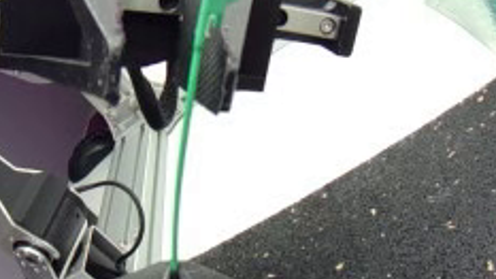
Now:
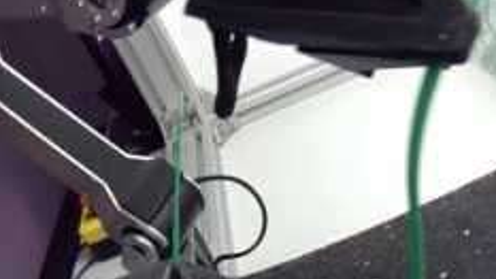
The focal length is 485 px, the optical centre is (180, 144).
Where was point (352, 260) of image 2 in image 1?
[253, 252]
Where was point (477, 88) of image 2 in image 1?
[409, 29]
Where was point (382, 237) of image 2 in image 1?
[285, 223]
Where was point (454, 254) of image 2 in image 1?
[356, 239]
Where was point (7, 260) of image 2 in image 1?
hidden
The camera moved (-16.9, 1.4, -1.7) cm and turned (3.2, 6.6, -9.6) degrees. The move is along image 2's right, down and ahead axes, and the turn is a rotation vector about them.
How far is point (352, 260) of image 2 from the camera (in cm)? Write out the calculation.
Same point in image 1: (253, 252)
Lens distortion: too large to triangulate
Depth ≈ 44.0 cm
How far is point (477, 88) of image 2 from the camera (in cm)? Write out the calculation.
Same point in image 1: (409, 29)
Lens distortion: too large to triangulate
Depth ≈ 56.9 cm
